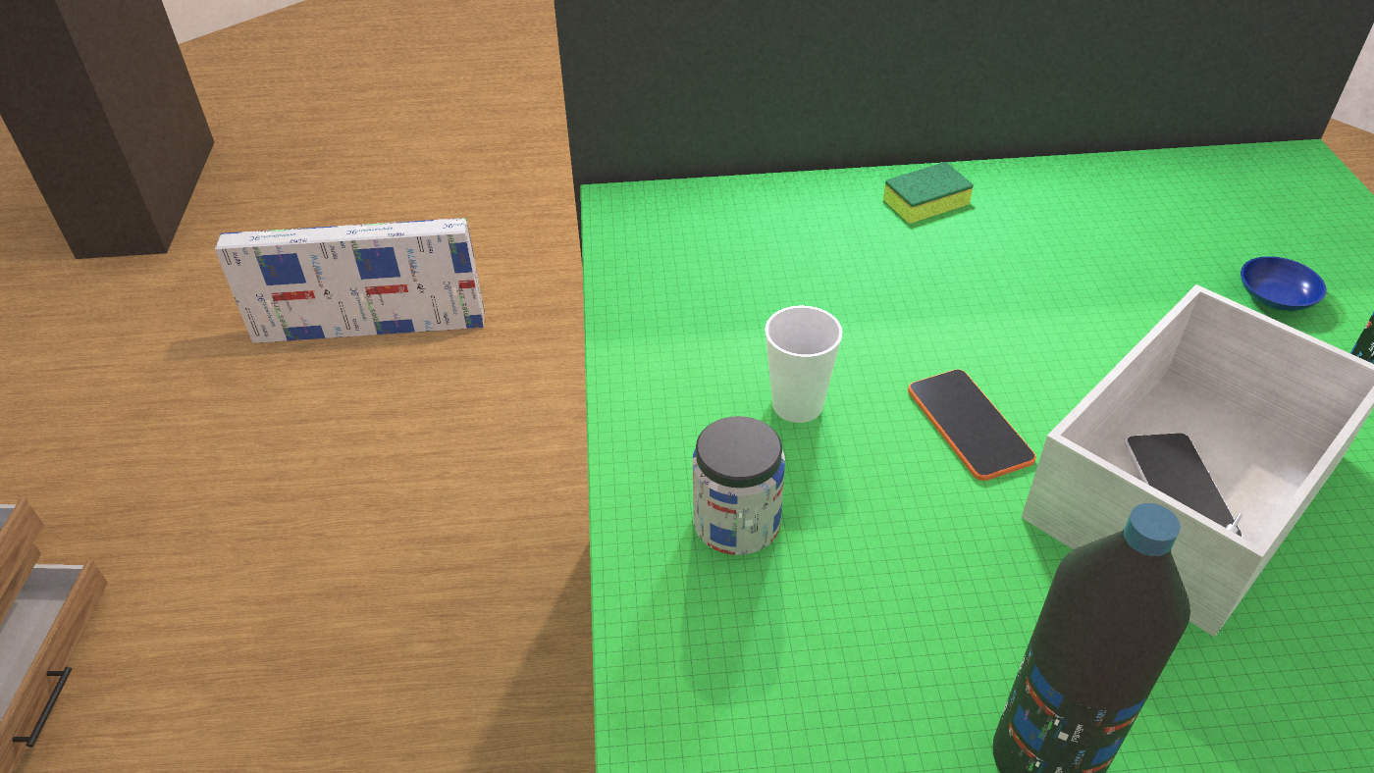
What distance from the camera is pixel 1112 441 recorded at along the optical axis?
1.136m

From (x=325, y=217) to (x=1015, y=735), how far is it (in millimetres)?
2355

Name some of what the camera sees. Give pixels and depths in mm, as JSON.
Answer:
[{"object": "bowl", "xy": [1282, 283], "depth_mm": 1316}, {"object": "sponge", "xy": [927, 192], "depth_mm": 1418}]

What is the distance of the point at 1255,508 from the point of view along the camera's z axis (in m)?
1.069

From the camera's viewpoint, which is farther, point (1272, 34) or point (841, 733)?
point (1272, 34)

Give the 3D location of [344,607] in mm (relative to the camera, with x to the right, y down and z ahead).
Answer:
(-605, 391, 1897)

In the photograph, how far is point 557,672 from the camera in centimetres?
179.8

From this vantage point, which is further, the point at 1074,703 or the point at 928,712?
the point at 928,712

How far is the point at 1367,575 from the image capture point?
101.4 centimetres

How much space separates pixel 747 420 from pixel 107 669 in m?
1.387

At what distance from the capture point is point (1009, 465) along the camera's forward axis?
110.8 centimetres

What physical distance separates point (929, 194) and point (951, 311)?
0.201 meters

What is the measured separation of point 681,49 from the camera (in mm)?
1389

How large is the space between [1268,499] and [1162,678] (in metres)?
0.258

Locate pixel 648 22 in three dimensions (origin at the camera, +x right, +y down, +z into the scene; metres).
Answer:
(-0.049, -0.462, 1.359)

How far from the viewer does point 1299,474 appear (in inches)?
43.30

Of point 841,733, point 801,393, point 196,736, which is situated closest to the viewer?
point 841,733

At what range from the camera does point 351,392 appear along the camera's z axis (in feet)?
7.499
